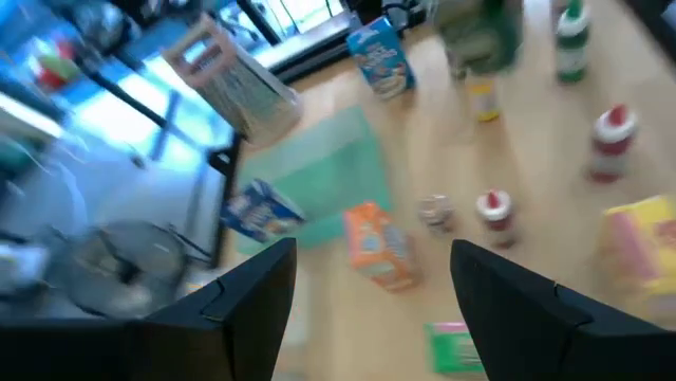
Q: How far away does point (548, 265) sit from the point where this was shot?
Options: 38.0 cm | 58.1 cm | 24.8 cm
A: 38.0 cm
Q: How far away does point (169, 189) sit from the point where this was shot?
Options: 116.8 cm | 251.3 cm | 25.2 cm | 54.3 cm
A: 251.3 cm
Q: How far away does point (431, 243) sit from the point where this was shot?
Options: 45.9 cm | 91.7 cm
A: 45.9 cm
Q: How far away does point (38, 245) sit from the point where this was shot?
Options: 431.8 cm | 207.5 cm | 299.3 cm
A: 299.3 cm
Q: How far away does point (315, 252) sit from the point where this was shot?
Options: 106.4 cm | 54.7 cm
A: 54.7 cm
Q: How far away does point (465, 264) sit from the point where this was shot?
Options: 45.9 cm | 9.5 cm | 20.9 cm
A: 9.5 cm
